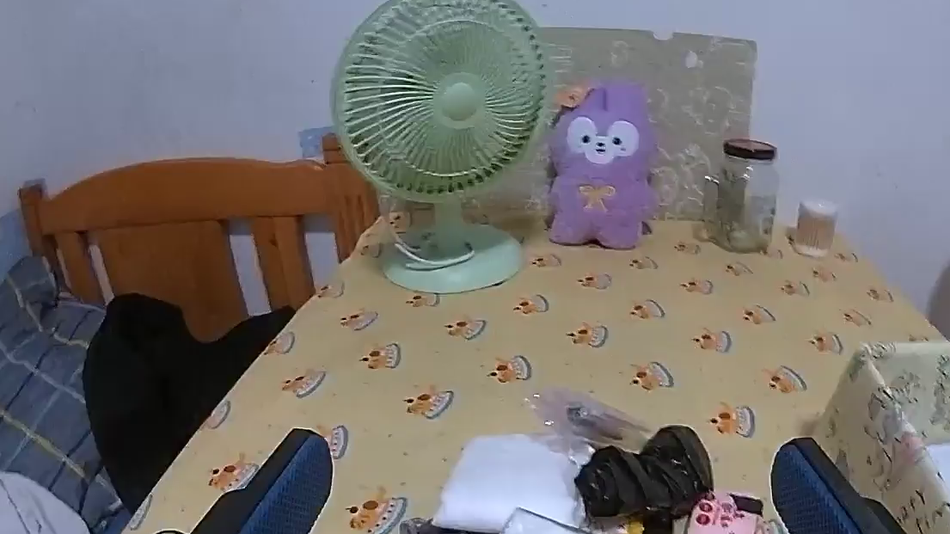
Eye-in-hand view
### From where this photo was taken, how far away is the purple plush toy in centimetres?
Around 65.9 centimetres.

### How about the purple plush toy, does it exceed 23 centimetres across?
nope

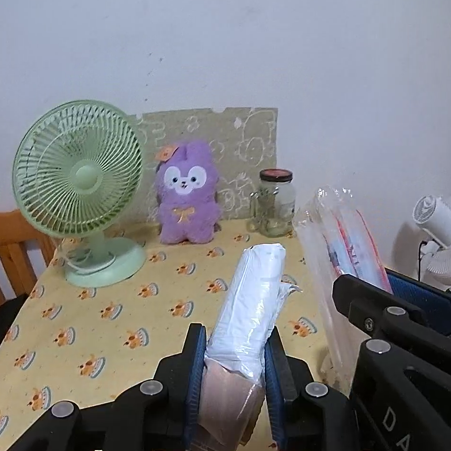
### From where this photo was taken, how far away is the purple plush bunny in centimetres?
Around 59.5 centimetres.

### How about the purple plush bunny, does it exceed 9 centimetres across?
yep

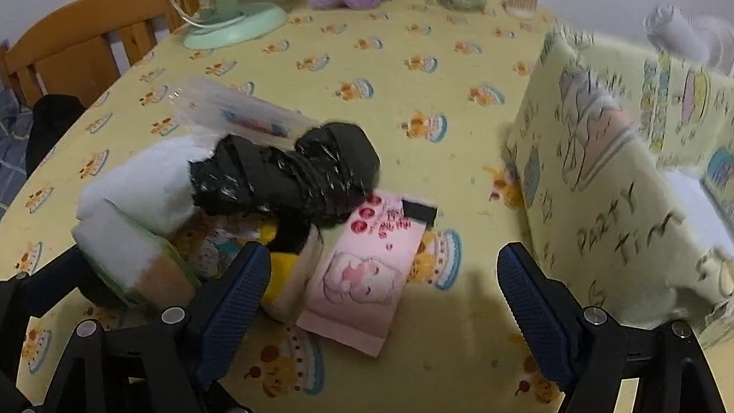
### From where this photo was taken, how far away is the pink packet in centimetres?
Around 14.6 centimetres.

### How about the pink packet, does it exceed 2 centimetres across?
yep

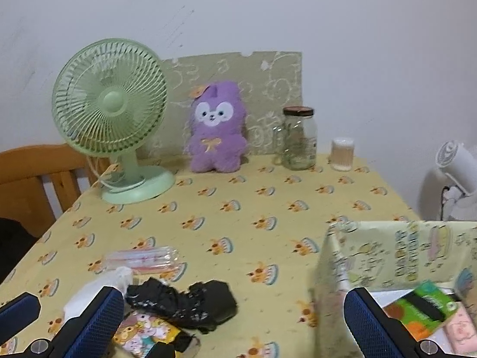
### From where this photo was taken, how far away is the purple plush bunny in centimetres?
Around 58.8 centimetres.

